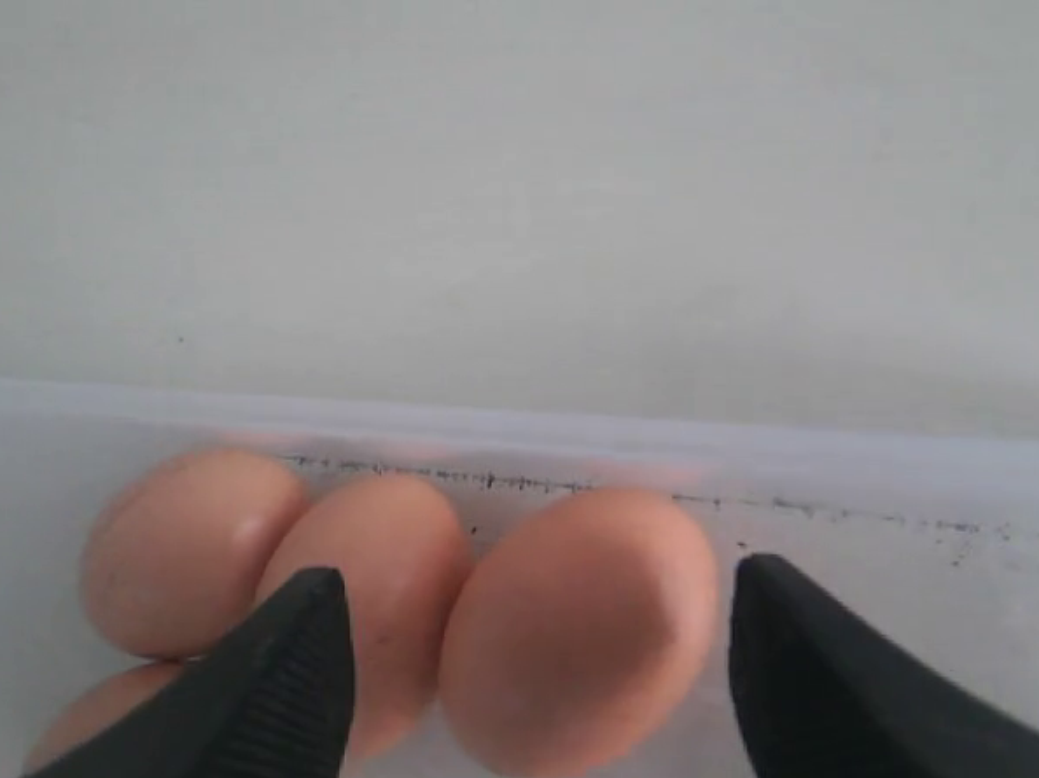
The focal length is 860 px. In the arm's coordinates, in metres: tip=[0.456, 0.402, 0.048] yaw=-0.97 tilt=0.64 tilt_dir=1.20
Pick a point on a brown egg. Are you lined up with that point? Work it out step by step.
Brown egg: at (578, 639)
Spot straight below the gripper: (589, 613)
Offset right in the image ≈ -0.003 m
Offset up in the image ≈ -0.004 m
Image right, in the arm's axes = (cos(yaw), sin(yaw)) = (cos(-0.97), sin(-0.97)) = (0.565, -0.825)
Image up, in the arm's axes = (-sin(yaw), cos(yaw)) = (0.825, 0.565)
Move = offset right · image right + offset up · image up = -0.003 · (0.565, -0.825) + (-0.004) · (0.825, 0.565) = (-0.005, 0.000) m
New position = tip + move = (0.456, 0.402) + (-0.005, 0.000) = (0.451, 0.402) m
Distance to move = √((-0.005)² + 0.000²) = 0.005 m
Lined up (within 0.02 m)? 0.005 < 0.02, so yes
